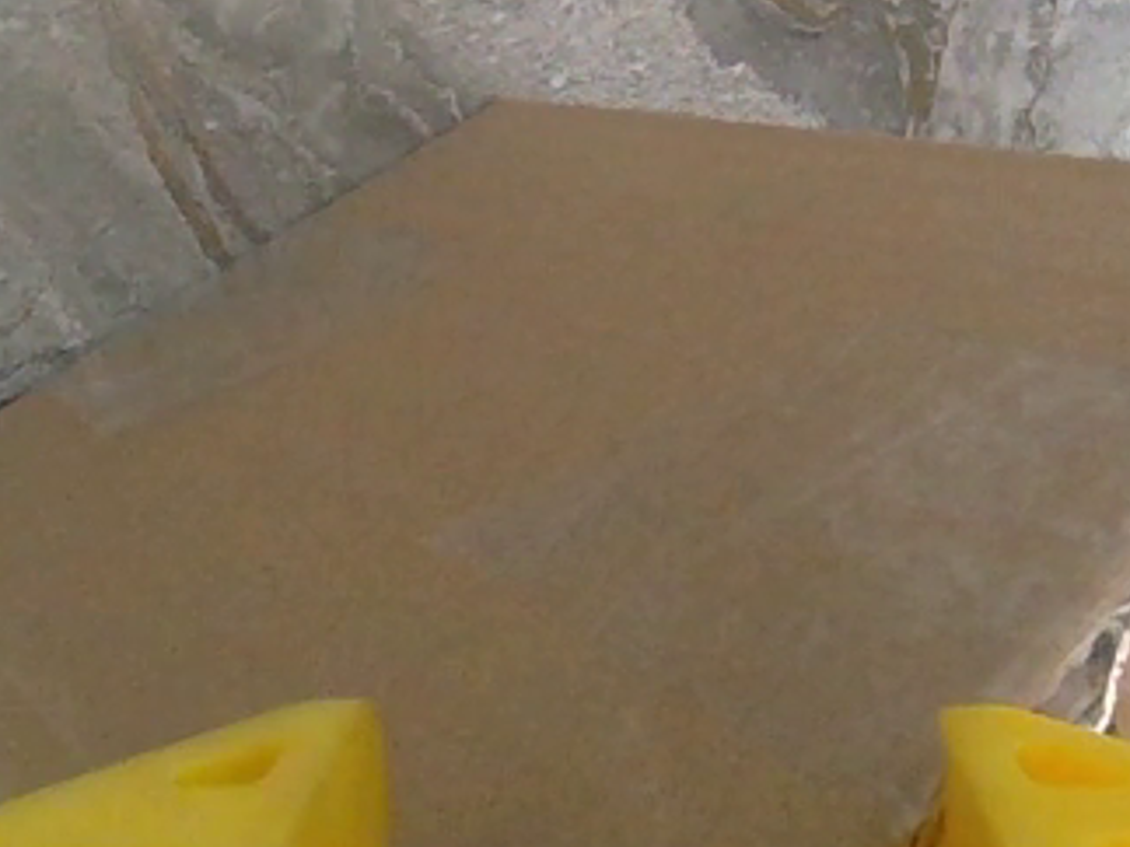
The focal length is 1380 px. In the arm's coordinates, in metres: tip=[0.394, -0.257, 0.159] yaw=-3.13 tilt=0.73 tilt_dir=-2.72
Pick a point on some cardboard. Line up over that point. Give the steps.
Cardboard: pixel (673, 456)
Where the gripper would land: (412, 620)
Offset right in the image ≈ 0.029 m
Offset up in the image ≈ 0.008 m
Image right, in the arm's axes = (cos(yaw), sin(yaw)) = (cos(-3.13), sin(-3.13)) = (-1.000, -0.012)
Image up, in the arm's axes = (-sin(yaw), cos(yaw)) = (0.012, -1.000)
Move = offset right · image right + offset up · image up = 0.029 · (-1.000, -0.012) + 0.008 · (0.012, -1.000) = (-0.029, -0.008) m
Goal = tip + move = (0.394, -0.257) + (-0.029, -0.008) = (0.365, -0.265) m
Distance to move = √((-0.029)² + (-0.008)²) = 0.030 m
Lined up to begin with (within 0.02 m)? 0.030 ≥ 0.02, so no
